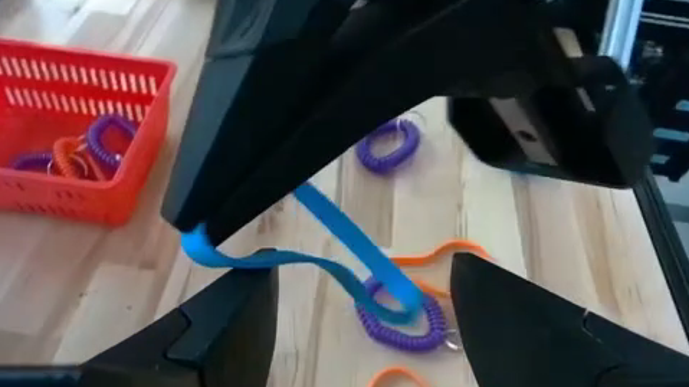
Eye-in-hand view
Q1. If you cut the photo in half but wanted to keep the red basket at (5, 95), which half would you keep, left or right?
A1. Left

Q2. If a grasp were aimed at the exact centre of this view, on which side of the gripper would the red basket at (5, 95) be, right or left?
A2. Left

